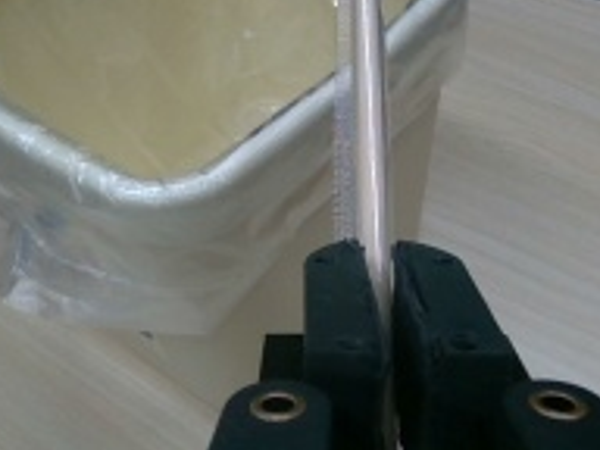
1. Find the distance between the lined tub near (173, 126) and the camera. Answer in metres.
0.35 metres
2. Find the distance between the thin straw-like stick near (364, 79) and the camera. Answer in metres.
0.13 metres
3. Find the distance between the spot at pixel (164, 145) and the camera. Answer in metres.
0.35 metres
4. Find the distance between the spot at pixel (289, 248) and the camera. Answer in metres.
0.22 metres
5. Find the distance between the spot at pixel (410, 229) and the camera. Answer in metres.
0.32 metres
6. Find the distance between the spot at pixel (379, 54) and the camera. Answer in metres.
0.13 metres
